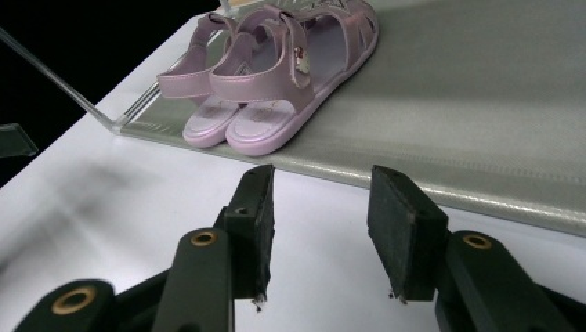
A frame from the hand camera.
1. Give me the range from the camera to the spot at [523, 116]. Measure in centimeters.
15.0 centimeters
2. Depth estimate for the spot at [397, 82], please. Measure in centimeters.
20.8 centimeters
3. what is distance of the spot at [563, 292] to the camera
Measure in centimeters.
10.6 centimeters
4. Need the farther of the spot at [188, 262] and the spot at [550, 29] from the camera.
The spot at [550, 29]
5. How far would I have to move to get from the spot at [523, 116] to the spot at [96, 123] in a straight line (centimeters)?
51.7 centimeters
